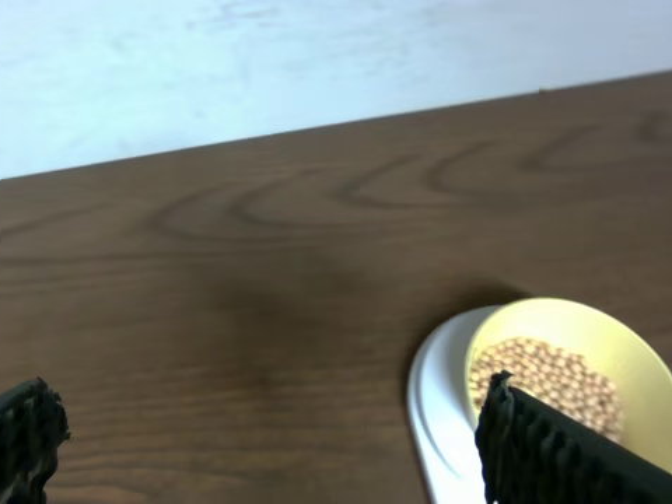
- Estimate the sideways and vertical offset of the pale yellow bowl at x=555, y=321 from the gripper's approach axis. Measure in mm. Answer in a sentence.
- The in-plane displacement from the gripper axis to the pale yellow bowl at x=555, y=321 amounts to 186 mm right and 100 mm down.
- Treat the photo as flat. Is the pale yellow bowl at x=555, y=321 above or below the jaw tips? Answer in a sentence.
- In the photo, the pale yellow bowl at x=555, y=321 is above the jaw tips.
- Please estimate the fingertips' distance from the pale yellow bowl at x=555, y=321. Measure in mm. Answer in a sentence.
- The separation between the fingertips and the pale yellow bowl at x=555, y=321 measures 276 mm.
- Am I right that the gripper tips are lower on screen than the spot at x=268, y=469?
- No.
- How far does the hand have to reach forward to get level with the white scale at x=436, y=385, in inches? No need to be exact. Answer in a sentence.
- Along the gripper's pointing direction, the white scale at x=436, y=385 lies ahead of the fingertips by 7 in.
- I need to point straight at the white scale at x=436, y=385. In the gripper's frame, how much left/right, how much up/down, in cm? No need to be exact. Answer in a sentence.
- The in-plane displacement from the gripper axis to the white scale at x=436, y=385 amounts to 11 cm right and 15 cm down.
